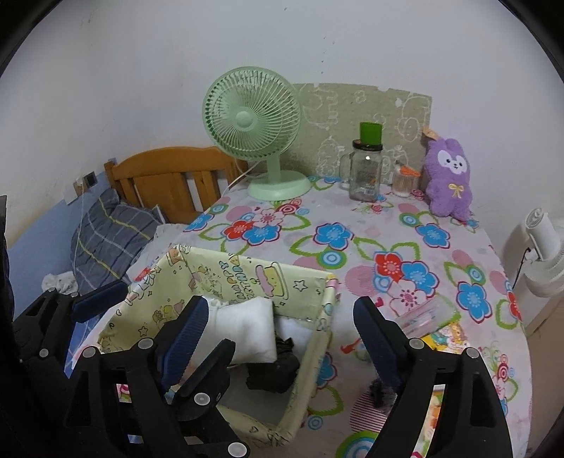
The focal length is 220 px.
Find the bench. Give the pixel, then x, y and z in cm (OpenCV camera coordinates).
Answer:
(353, 247), at (12.7, 1.0, 36.6)

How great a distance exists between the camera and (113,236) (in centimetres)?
75.6

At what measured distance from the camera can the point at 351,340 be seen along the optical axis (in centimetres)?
23.3

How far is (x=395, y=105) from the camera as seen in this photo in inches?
16.98

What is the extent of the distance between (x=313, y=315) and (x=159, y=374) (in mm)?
191

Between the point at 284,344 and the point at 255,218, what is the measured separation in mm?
319

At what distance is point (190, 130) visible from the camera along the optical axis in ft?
2.228

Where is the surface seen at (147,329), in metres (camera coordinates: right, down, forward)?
(-0.151, 0.100, 0.199)

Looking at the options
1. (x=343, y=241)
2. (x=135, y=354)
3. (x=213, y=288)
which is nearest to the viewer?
(x=135, y=354)

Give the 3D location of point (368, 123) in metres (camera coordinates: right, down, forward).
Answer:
(0.192, -0.257, 0.396)

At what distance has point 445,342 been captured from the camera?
17.8cm

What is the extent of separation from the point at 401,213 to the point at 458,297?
9.68 inches

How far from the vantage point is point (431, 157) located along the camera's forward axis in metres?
0.416

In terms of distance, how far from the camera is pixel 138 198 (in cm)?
100.9

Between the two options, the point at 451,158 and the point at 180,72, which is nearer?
the point at 451,158

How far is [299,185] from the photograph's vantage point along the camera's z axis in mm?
545

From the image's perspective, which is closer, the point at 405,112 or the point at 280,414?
the point at 280,414

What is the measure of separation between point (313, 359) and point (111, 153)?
1.392m
